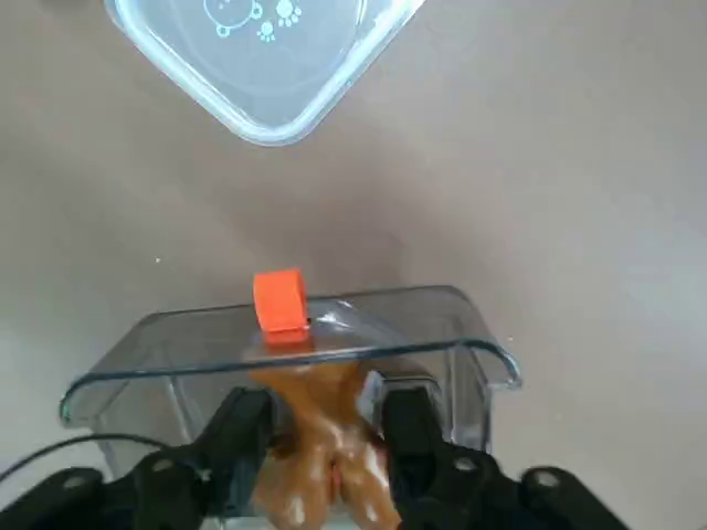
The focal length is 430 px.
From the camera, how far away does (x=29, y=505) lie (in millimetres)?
84

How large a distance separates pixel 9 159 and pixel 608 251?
34.7 cm

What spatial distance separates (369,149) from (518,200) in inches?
3.50

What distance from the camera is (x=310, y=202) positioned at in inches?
9.57

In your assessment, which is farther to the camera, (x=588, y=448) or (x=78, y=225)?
(x=588, y=448)

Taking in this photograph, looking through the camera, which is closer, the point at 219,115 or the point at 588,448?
the point at 219,115

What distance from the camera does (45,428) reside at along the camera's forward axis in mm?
316

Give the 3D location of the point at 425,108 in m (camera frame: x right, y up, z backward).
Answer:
(0.036, 0.084, -0.222)

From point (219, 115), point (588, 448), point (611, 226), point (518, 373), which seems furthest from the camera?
point (588, 448)

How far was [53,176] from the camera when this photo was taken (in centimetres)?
23.9

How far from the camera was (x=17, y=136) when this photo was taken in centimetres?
23.0

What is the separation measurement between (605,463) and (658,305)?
137mm

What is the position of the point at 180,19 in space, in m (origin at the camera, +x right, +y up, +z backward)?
(-0.085, 0.122, -0.205)

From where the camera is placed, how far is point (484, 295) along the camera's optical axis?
0.27m

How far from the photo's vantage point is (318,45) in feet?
0.69

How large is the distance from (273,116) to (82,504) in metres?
0.19

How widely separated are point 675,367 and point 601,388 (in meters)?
0.05

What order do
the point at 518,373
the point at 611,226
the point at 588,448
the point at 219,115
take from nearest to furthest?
the point at 219,115
the point at 611,226
the point at 518,373
the point at 588,448

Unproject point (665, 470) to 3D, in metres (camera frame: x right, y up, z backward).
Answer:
(0.237, -0.155, -0.325)

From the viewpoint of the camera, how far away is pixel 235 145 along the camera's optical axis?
0.757 feet

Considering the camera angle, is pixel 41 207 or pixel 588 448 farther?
pixel 588 448

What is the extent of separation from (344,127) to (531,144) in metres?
0.10

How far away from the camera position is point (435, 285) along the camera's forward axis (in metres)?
0.26
